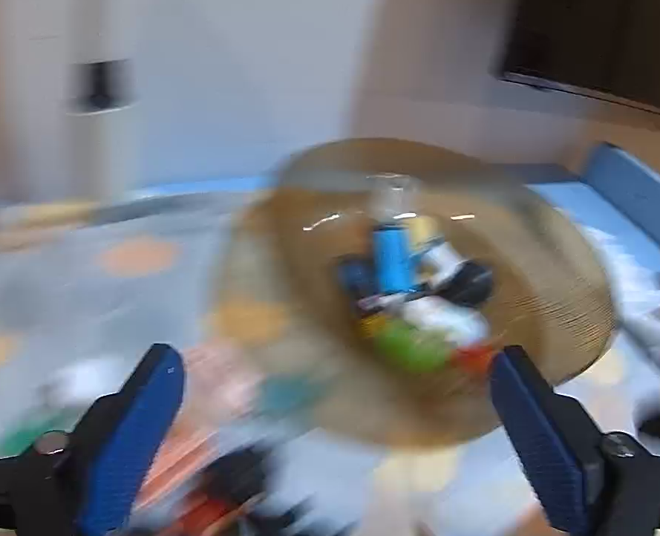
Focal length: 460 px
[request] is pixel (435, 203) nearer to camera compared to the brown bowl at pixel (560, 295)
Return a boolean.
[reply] False
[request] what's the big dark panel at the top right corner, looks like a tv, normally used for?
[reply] A TV or monitor like that is normally used for showing video or other on-screen content.
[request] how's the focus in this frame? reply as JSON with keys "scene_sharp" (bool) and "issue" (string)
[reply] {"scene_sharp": false, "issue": "motion blur"}
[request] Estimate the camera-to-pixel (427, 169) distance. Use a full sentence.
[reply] In this image, the depth of pixel (427, 169) is roughly 16.0 inches.
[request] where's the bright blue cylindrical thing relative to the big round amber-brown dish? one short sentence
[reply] The bright blue cylindrical thing is in the amber-brown dish, among other small items.
